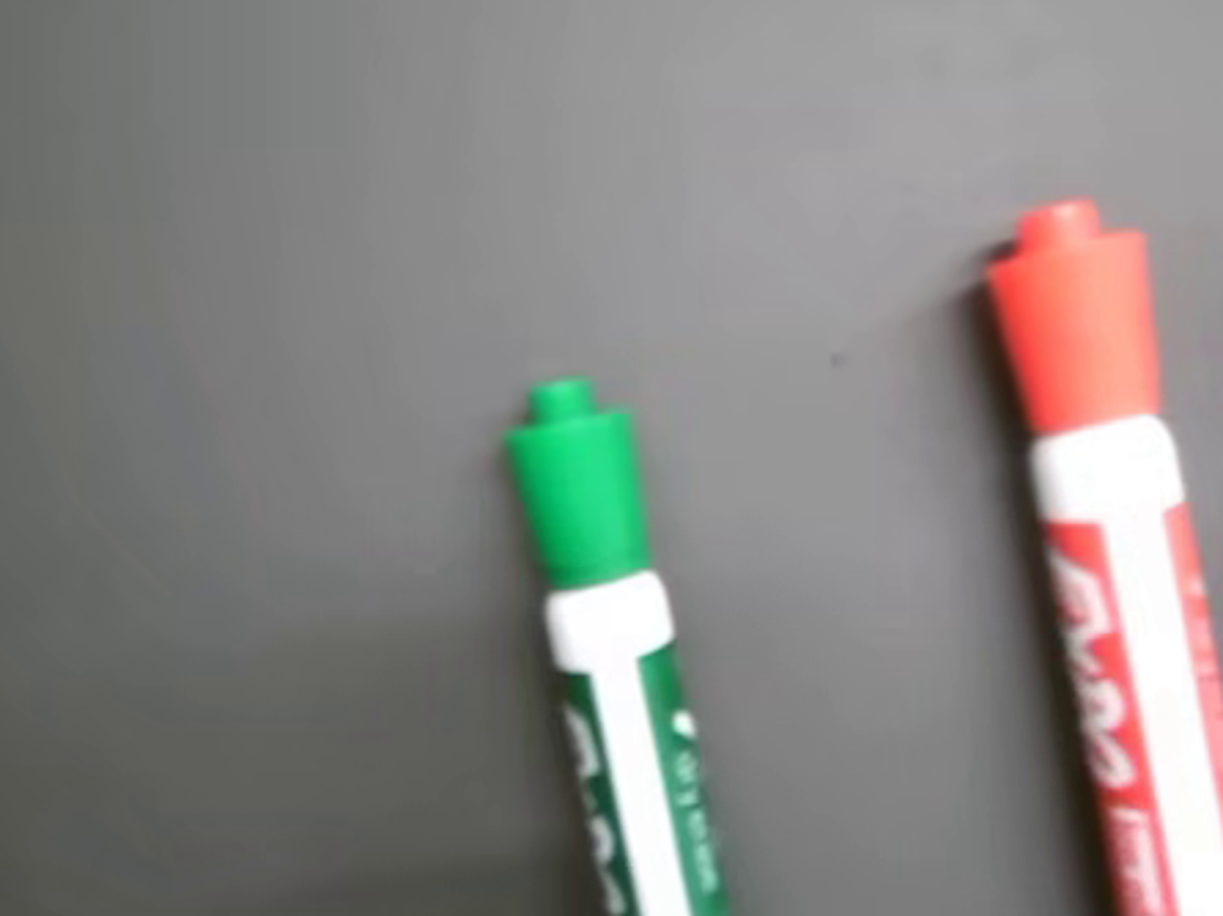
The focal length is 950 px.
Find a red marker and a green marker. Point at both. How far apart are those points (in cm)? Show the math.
Red marker: pixel (1073, 281), depth ≈ 12.5 cm
Green marker: pixel (610, 623), depth ≈ 13.7 cm
Gap across the image ≈ 7.8 cm
Depth gap = 13.7 - 12.5 = 1.2 cm
Total distance = √(gap across the image² + depth gap²) = √(7.8² + 1.2²) = 7.9 cm
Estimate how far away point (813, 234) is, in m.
0.147
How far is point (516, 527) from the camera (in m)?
0.158
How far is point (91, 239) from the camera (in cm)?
15.9
